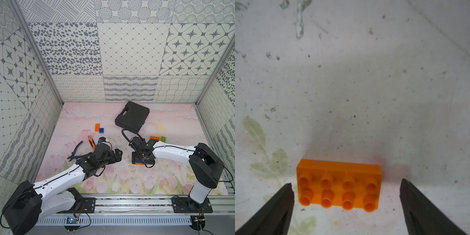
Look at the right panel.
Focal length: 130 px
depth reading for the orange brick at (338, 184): 10 cm
